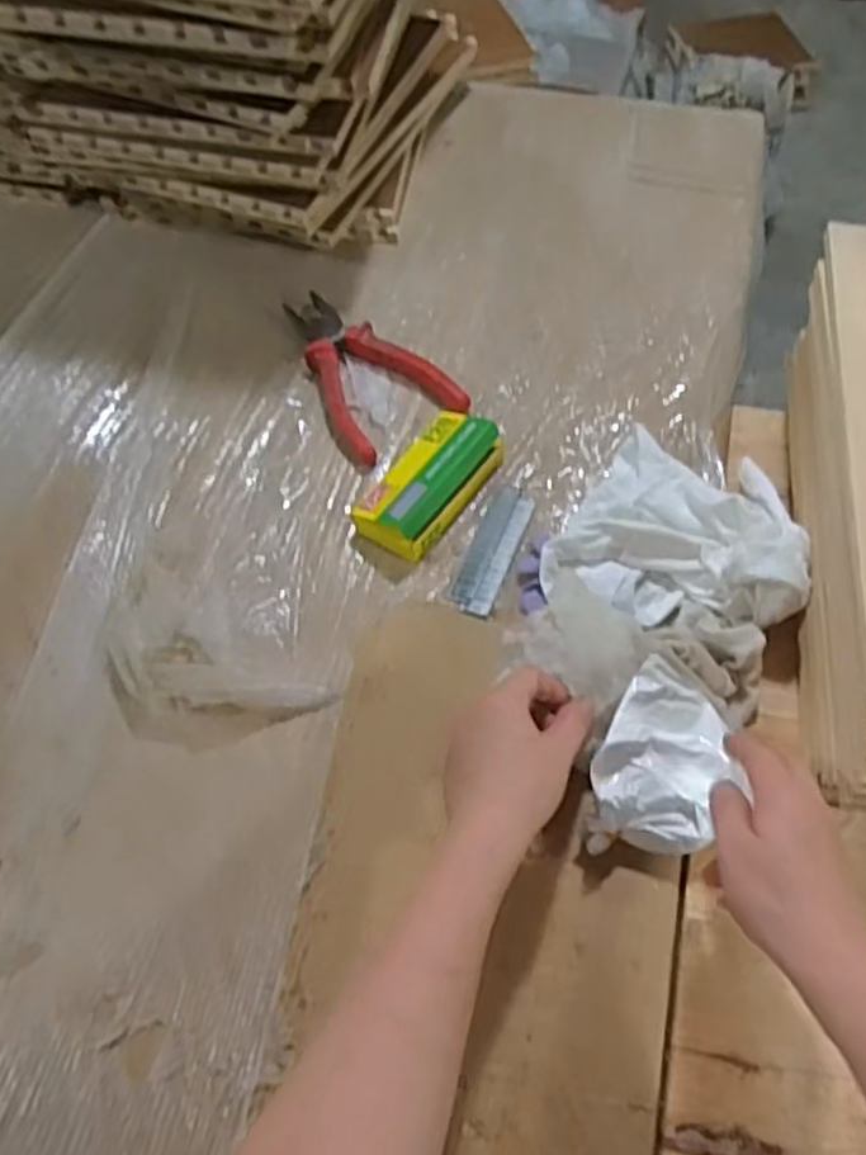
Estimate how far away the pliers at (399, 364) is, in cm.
73.0
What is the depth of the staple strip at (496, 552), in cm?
65.8
